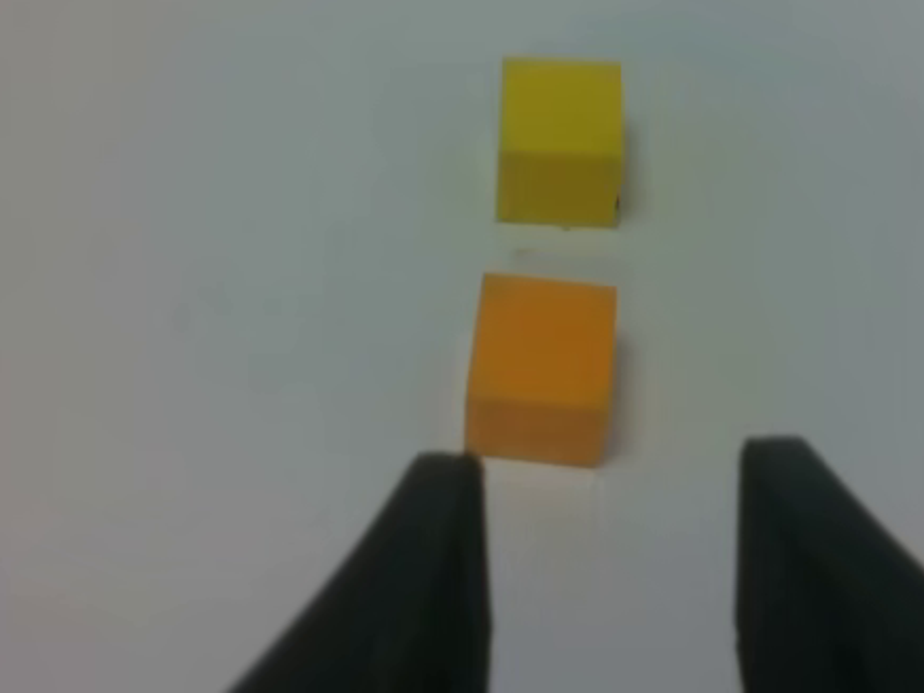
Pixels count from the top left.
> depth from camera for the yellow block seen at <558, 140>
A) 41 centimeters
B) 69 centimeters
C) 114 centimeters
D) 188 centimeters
A
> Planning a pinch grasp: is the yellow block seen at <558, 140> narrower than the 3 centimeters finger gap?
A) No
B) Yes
A
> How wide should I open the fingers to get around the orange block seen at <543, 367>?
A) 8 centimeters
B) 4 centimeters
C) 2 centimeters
B
